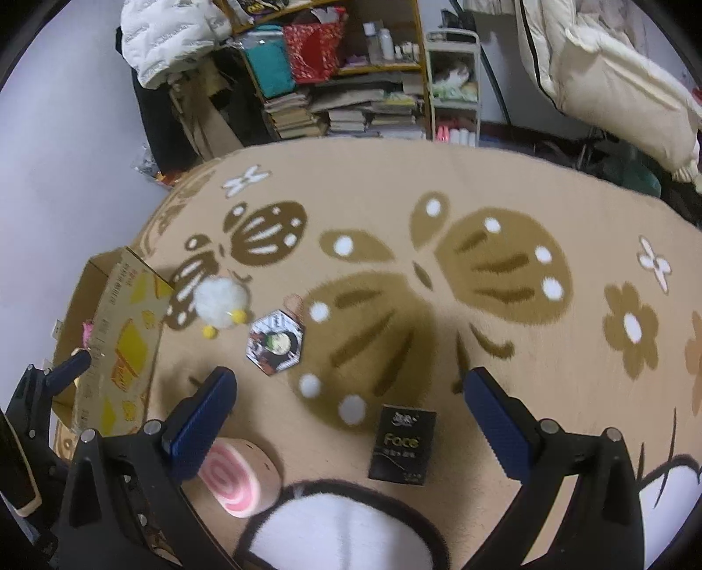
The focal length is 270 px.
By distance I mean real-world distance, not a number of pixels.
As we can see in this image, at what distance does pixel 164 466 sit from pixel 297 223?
0.332m

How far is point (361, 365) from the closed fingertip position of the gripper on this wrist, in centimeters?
12.2

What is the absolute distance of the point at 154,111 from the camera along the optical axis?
70.4 cm

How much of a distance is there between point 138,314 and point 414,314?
0.340 meters

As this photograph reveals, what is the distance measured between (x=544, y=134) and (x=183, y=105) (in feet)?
5.424

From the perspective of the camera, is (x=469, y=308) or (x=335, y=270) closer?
(x=469, y=308)

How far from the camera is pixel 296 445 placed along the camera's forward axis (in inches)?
8.67

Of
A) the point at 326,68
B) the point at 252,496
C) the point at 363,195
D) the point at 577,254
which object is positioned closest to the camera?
the point at 252,496

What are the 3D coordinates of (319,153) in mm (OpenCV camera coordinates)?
(-56, -247, 442)

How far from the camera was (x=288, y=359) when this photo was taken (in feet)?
0.848

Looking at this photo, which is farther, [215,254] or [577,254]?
[215,254]

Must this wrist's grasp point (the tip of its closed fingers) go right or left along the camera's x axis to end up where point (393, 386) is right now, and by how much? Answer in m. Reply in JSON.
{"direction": "right", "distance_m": 0.037}

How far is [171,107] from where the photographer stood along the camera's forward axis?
733mm

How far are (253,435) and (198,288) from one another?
17.2cm

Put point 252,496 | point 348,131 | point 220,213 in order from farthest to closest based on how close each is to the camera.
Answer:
point 348,131, point 220,213, point 252,496

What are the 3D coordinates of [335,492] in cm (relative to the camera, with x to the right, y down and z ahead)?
(-1.4, 18.0, 19.2)

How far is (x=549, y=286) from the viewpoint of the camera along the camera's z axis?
23.5 centimetres

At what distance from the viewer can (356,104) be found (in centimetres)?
91.3

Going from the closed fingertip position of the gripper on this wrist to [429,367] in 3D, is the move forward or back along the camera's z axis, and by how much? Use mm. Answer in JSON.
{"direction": "forward", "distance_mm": 101}

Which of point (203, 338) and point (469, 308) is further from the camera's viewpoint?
point (203, 338)

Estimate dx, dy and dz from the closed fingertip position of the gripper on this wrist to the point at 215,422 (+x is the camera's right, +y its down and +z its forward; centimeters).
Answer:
(-5.3, 1.4, -4.3)

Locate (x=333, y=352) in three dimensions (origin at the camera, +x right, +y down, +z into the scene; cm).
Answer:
(-1.7, 6.0, 25.7)

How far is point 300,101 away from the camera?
2.927ft

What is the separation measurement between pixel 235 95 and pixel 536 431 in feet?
4.550

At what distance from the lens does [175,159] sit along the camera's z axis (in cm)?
91.7

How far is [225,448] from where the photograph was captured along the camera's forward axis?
180mm

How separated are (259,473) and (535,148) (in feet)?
4.727
